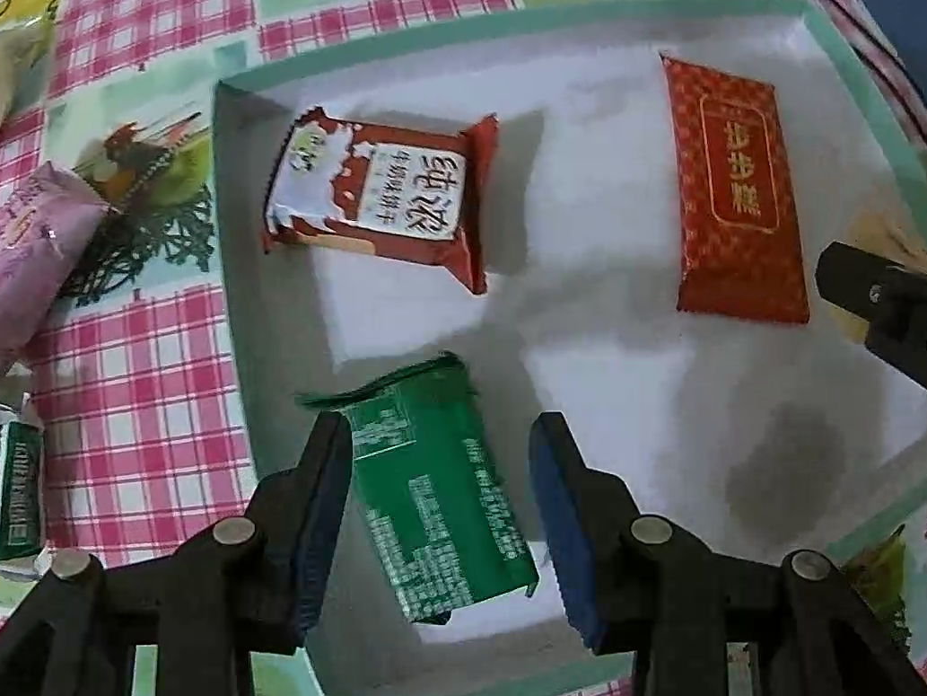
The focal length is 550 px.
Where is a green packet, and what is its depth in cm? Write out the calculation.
Position in the image: (445, 534)
Edge pixels: (363, 512), (495, 466)
Apparent size = √((495 − 363)² + (512 − 466)²) = 140 px
Physical size ≈ 4.0 cm
Depth = focal length × physical size / apparent size = 550 × 4.0 / 140 = 15.7 cm
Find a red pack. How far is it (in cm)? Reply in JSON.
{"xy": [739, 207], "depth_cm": 19.0}
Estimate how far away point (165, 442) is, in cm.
18.0
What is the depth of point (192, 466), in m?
0.178
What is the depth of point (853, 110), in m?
0.208
